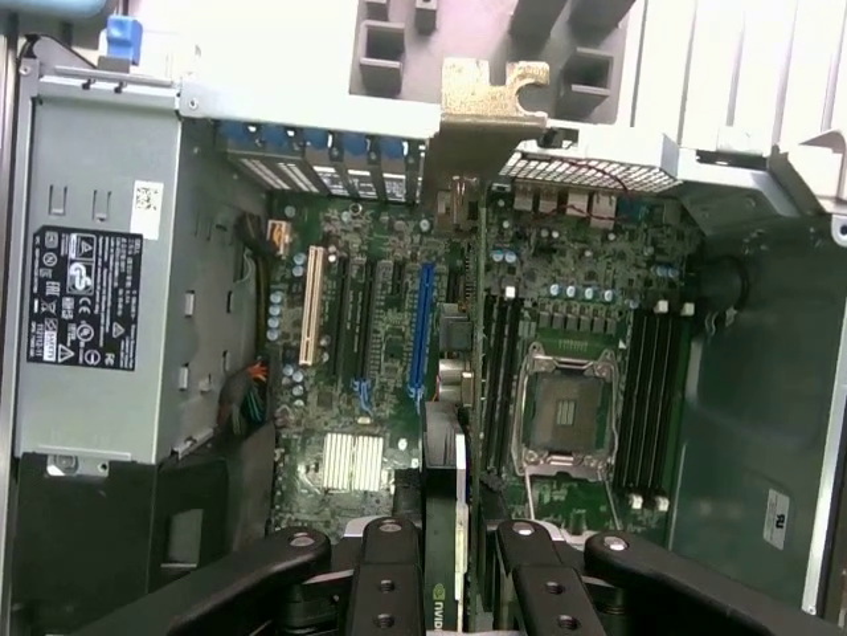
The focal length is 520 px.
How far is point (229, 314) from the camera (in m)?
0.335
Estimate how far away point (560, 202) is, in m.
0.375
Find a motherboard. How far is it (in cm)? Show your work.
Pixel: (584, 312)
Endpoints: (271, 359), (684, 364)
Apparent size = sqrt((684 - 271)^2 + (364 - 359)^2) = 413 px
Real size ≈ 31.3 cm
Distance from the camera = focal length * real size / apparent size = 520 * 31.3 / 413 = 39.4 cm
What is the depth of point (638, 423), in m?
0.398
